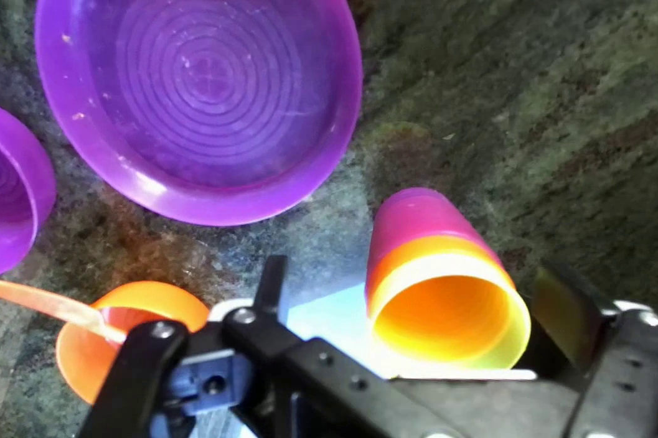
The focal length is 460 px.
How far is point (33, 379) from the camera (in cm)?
41.5
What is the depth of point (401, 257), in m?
0.222
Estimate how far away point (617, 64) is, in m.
0.270
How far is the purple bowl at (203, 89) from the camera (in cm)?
27.8
